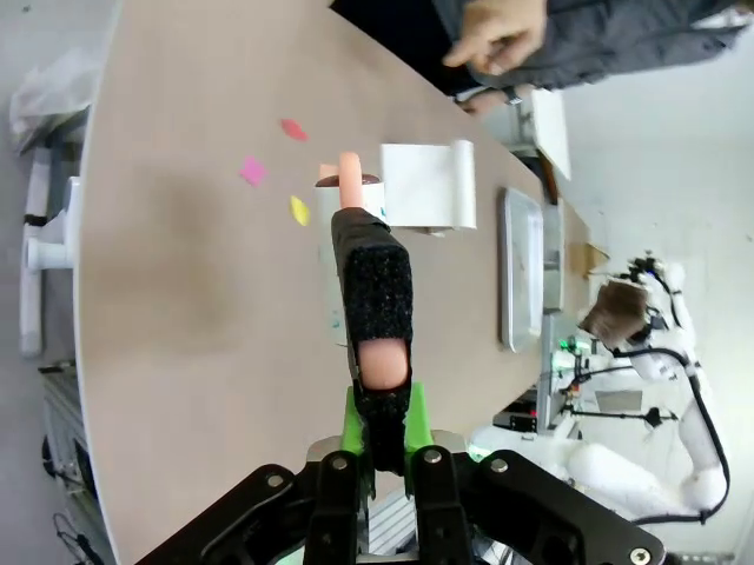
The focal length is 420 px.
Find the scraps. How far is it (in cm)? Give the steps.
Position in the image: (299, 211)
Opposite edges: (292, 195), (306, 224)
Apparent size = √((306 - 292)² + (224 - 195)²) = 32 px
Real size ≈ 3.0 cm
Depth = focal length · real size / apparent size = 420 · 3.0 / 32 = 39.4 cm
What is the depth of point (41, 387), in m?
0.71
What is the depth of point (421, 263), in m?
0.58
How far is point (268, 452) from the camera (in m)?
0.36
